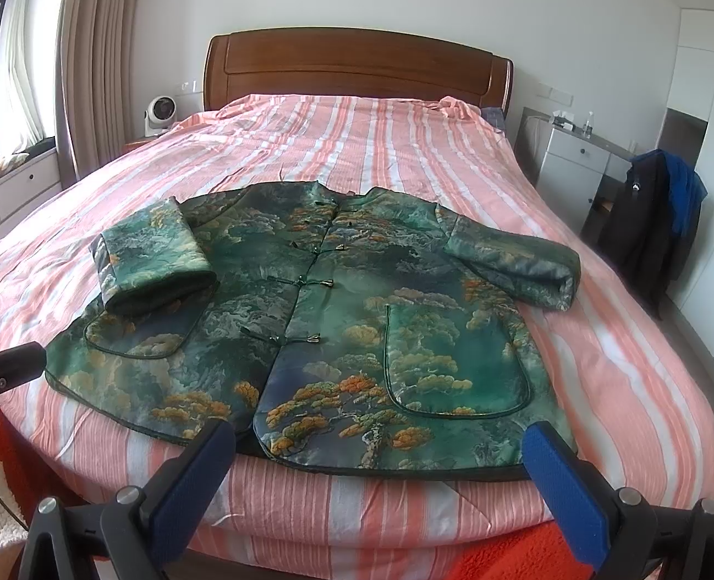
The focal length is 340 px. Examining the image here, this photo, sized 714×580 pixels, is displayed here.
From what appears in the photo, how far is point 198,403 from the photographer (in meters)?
0.262

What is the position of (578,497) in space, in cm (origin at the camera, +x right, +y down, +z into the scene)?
(5.7, 5.2, 6.0)

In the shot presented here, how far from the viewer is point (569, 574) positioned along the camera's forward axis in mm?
162

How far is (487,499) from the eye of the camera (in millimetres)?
239

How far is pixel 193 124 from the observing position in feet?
5.684

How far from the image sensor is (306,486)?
241 mm

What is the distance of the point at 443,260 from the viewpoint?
0.496 metres

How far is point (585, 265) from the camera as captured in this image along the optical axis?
57.8 centimetres

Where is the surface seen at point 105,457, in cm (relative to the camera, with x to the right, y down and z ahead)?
(-25.9, 15.8, 23.8)

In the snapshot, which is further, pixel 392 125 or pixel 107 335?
pixel 392 125

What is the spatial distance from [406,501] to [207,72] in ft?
8.004

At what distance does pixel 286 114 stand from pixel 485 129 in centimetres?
108.5

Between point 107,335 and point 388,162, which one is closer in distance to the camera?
point 107,335

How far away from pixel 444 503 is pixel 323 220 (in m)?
0.492

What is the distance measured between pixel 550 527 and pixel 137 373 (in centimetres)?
42.3

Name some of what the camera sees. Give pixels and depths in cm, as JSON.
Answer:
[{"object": "fan", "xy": [160, 113], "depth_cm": 183.0}, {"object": "jacket", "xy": [351, 325], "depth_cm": 35.7}, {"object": "dresser", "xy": [574, 163], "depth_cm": 159.1}, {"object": "bed", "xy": [373, 132], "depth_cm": 145.9}]

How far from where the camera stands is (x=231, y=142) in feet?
3.821

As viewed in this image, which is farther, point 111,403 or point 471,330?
point 471,330
